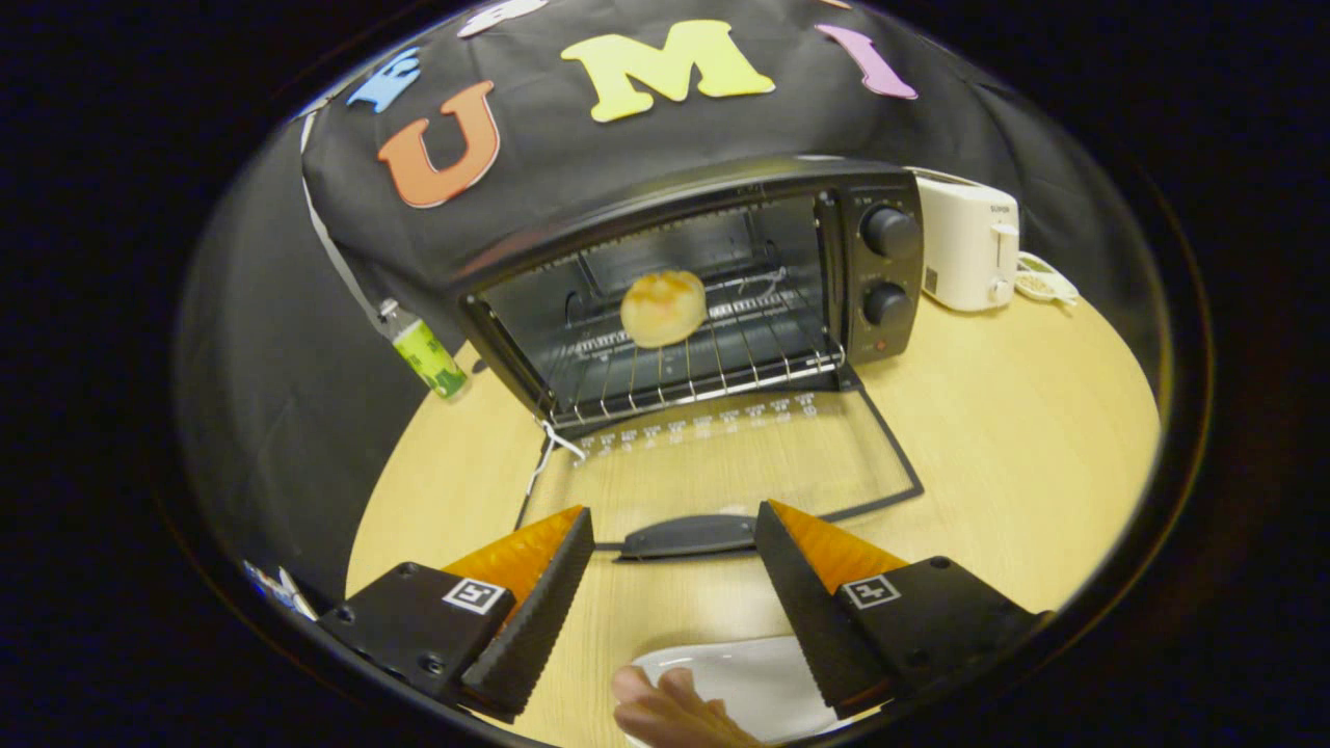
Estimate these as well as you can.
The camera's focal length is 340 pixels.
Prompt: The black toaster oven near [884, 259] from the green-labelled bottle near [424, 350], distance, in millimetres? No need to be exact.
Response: Roughly 538 mm

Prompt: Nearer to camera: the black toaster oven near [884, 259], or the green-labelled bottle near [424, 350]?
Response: The black toaster oven

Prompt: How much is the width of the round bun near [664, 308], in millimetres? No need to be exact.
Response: Roughly 66 mm

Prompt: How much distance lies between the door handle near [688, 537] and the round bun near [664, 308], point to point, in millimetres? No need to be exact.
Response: Roughly 177 mm

